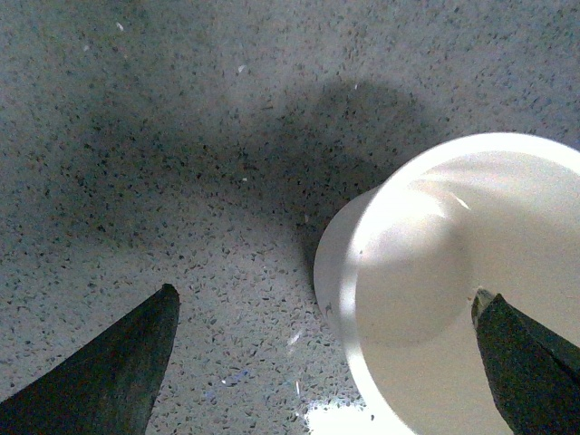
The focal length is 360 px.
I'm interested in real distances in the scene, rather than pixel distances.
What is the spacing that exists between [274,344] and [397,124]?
0.122 m

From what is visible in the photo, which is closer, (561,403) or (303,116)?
(561,403)

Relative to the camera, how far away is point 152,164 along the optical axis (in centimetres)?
16.8

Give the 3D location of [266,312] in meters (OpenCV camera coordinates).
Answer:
(-0.011, 0.042, 0.169)

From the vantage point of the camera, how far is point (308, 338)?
0.170 metres

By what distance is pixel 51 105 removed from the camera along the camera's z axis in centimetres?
16.7

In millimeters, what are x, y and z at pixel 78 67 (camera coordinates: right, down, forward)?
(-100, -73, 169)

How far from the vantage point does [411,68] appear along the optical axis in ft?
0.593

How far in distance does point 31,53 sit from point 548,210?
0.748ft

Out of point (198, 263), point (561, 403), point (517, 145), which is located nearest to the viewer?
point (561, 403)

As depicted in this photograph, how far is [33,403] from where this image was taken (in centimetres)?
6.0

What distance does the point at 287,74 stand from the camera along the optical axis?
0.175 m

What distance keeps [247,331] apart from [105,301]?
66mm

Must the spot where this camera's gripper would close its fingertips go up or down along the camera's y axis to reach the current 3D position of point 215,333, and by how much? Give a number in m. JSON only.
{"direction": "down", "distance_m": 0.030}

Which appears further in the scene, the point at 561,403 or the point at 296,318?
the point at 296,318

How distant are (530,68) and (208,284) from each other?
0.196 meters

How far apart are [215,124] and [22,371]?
14.0cm

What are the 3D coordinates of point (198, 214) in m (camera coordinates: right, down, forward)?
(-0.042, -0.004, 0.169)

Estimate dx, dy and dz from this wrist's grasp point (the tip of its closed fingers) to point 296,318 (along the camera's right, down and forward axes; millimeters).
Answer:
(-6, 24, 68)

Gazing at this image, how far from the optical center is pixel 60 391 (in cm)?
6.3

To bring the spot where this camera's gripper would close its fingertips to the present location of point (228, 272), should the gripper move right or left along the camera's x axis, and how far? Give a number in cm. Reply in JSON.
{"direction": "left", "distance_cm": 3.7}

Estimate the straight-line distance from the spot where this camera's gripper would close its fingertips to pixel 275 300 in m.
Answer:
0.071

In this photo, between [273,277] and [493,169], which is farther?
[273,277]

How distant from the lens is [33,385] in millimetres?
64

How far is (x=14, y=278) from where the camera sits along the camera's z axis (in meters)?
0.161

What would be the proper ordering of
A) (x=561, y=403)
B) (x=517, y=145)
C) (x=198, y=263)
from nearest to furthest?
(x=561, y=403), (x=517, y=145), (x=198, y=263)

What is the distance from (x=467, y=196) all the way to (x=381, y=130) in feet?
0.165
